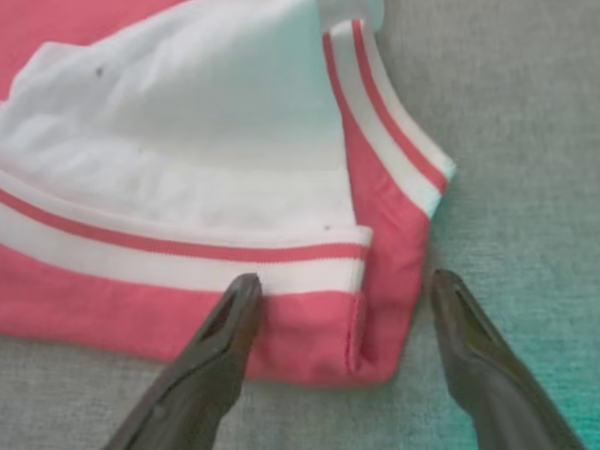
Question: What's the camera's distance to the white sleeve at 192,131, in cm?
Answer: 12.4 centimeters

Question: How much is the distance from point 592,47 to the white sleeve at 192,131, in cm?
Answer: 12.0 centimeters

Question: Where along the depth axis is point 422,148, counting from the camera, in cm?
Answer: 11.3 centimeters

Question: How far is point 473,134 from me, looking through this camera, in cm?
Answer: 11.6 centimeters

